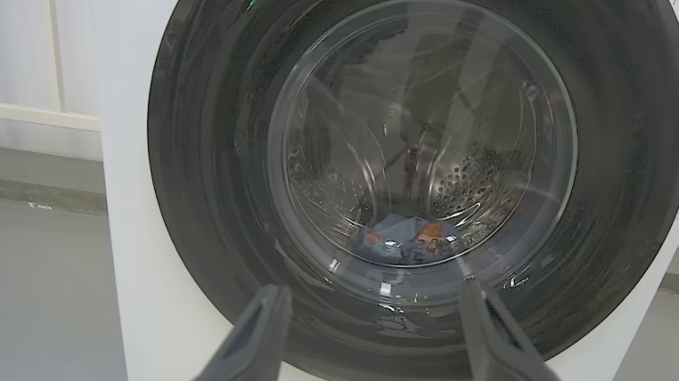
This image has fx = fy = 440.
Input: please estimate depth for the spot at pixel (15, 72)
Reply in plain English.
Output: The image puts the spot at pixel (15, 72) at a depth of 1.075 m.
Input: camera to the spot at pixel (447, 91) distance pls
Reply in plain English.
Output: The depth of the spot at pixel (447, 91) is 0.404 m.
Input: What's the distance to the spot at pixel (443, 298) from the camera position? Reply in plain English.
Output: The spot at pixel (443, 298) sits 0.451 m from the camera.
